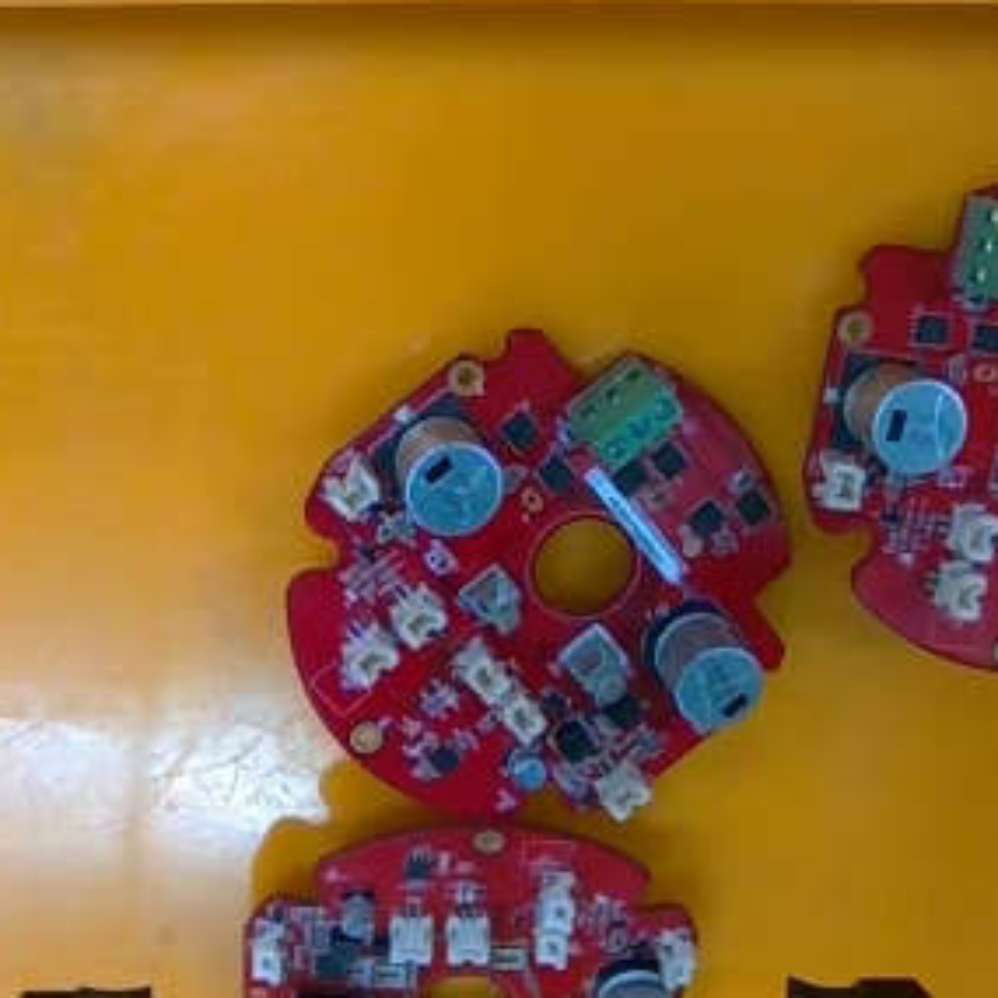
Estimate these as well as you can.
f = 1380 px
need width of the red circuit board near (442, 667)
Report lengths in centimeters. About 9.0 centimeters.
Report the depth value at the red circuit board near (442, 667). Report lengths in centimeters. About 24.7 centimeters.
